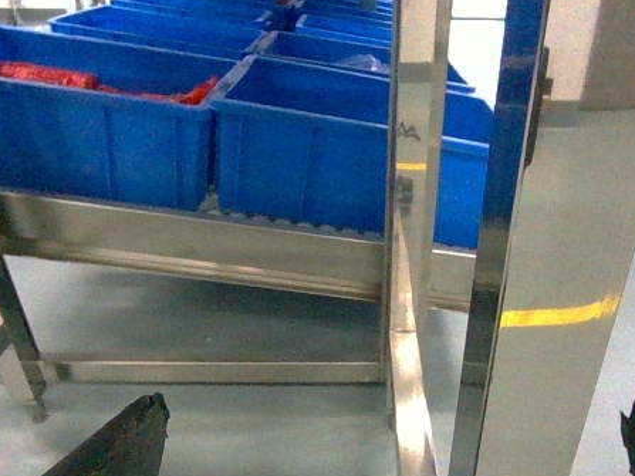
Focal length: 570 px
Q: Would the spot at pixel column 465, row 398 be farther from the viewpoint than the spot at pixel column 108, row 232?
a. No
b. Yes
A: a
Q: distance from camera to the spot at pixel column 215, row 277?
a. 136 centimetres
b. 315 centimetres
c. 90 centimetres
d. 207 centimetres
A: c
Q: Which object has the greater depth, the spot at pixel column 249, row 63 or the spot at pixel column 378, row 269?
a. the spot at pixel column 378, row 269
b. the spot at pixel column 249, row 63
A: b
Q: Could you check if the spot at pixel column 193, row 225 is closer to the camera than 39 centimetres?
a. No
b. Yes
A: a
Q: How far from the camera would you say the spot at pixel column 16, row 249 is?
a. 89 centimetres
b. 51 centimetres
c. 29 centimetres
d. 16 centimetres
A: a
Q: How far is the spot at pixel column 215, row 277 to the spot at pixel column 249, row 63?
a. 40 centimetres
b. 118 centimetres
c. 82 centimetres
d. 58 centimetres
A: a
